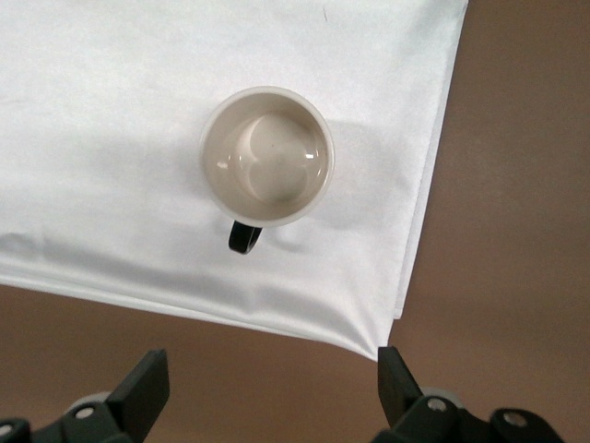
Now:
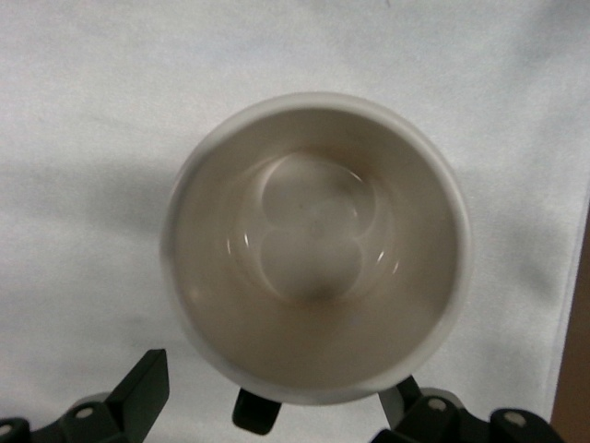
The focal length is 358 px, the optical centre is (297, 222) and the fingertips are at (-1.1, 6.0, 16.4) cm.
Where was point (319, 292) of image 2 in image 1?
[281, 197]
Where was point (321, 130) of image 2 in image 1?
[278, 103]
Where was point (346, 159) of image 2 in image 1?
[295, 119]
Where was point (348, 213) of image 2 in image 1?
[300, 150]
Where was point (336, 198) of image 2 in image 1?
[293, 141]
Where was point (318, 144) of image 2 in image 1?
[280, 109]
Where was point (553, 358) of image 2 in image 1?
[410, 228]
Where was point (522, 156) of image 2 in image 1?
[399, 113]
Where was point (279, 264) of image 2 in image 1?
[260, 181]
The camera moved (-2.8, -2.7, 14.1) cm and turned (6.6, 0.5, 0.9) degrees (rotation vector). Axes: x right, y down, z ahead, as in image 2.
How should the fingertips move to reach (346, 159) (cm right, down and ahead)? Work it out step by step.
Same point in image 1: (295, 119)
Lens distortion: small
Without the rotation = (295, 119) rotated by (-6.6, -0.5, -0.9) degrees = (291, 162)
Shift in x = 291 − 346 = -55 px
Pixels from centre = 291 − 297 = -6 px
Depth = (focal length × move right − pixels from centre × move ahead) / shift = (358 × (-2.8) − (-6) × 14.1) / (-55) = (-1002.4 − (-84.6)) / (-55) = -917.8 / (-55) = 16.7 cm
Right of the camera = (x − centre x) × depth / focal length = (346 − 297) × 16.7 / 358 = 2.3 cm
Down from the camera = (y − centre y) × depth / focal length = (159 − 222) × 16.7 / 358 = -2.9 cm
From the fingertips = (right, down, depth) − fingertips = (2.3, -2.9, 16.7) − (-1.1, 6.0, 16.4) = (3.4, -8.9, 0.3) cm
Would the fingertips close on that exact spot? no
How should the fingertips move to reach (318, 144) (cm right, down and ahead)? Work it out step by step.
Same point in image 1: (280, 109)
Lens distortion: small
Without the rotation = (280, 109) rotated by (-6.6, -0.5, -0.9) degrees = (276, 153)
Shift in x = 276 − 318 = -42 px
Pixels from centre = 276 − 297 = -21 px
Depth = (focal length × move right − pixels from centre × move ahead) / shift = (358 × (-2.8) − (-21) × 14.1) / (-42) = (-1002.4 − (-296.1)) / (-42) = -706.3 / (-42) = 16.8 cm
Right of the camera = (x − centre x) × depth / focal length = (318 − 297) × 16.8 / 358 = 1.0 cm
Down from the camera = (y − centre y) × depth / focal length = (144 − 222) × 16.8 / 358 = -3.7 cm
From the fingertips = (right, down, depth) − fingertips = (1.0, -3.7, 16.8) − (-1.1, 6.0, 16.4) = (2.1, -9.7, 0.4) cm
Would the fingertips close on that exact spot? no
